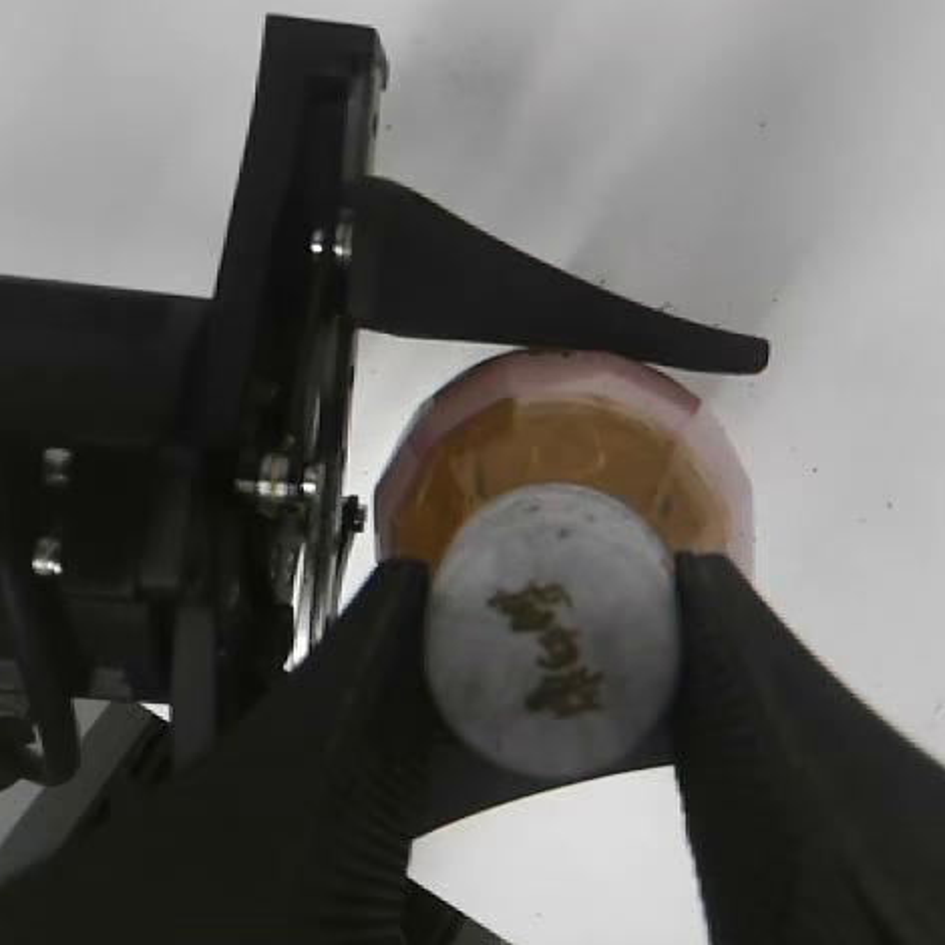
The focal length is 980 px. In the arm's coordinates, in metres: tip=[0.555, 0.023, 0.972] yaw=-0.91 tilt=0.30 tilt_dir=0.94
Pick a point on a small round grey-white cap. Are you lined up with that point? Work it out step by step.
Small round grey-white cap: at (555, 628)
Spot straight below the gripper: (556, 633)
Offset right in the image ≈ 0.001 m
Offset up in the image ≈ 0.006 m
Image right, in the arm's axes = (cos(yaw), sin(yaw)) = (cos(-0.91), sin(-0.91)) = (0.614, -0.790)
Image up, in the arm's axes = (-sin(yaw), cos(yaw)) = (0.790, 0.614)
Move = offset right × image right + offset up × image up = 0.001 × (0.614, -0.790) + 0.006 × (0.790, 0.614) = (0.005, 0.003) m
New position = tip + move = (0.555, 0.023) + (0.005, 0.003) = (0.560, 0.026) m
Distance to move = √(0.005² + 0.003²) = 0.006 m
Lined up (within 0.02 m)? 0.006 < 0.02, so yes
